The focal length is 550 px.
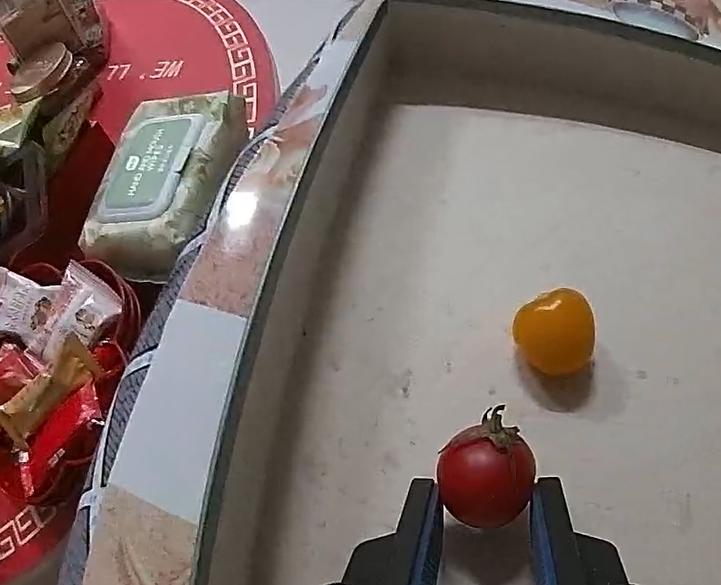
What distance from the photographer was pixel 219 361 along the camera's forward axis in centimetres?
16.2

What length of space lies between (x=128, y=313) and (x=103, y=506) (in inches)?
9.05

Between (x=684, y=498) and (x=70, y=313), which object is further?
(x=70, y=313)

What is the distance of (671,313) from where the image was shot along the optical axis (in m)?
0.143

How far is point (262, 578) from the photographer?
0.417 feet

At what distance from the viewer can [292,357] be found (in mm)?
148

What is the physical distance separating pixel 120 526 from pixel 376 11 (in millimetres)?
180

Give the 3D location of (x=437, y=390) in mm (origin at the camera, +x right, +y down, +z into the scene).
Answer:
(20, 26, 143)

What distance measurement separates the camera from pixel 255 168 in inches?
7.66

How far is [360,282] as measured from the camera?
16.2cm

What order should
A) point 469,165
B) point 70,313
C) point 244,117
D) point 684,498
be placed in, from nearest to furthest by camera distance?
1. point 684,498
2. point 469,165
3. point 70,313
4. point 244,117

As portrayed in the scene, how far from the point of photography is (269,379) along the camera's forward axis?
13.2 centimetres

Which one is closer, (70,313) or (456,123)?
(456,123)

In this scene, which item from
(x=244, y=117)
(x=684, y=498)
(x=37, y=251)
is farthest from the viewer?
(x=244, y=117)

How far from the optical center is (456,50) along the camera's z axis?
0.187 m

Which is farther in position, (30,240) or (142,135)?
(142,135)

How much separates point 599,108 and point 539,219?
60mm

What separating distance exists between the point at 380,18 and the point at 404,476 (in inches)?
5.72

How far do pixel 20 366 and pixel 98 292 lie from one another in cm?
8.1

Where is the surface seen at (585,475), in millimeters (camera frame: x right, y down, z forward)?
(57, 47, 126)

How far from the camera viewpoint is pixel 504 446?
10.7cm

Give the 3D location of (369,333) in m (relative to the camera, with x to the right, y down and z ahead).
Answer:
(0.003, 0.012, 0.154)

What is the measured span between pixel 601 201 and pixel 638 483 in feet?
0.297
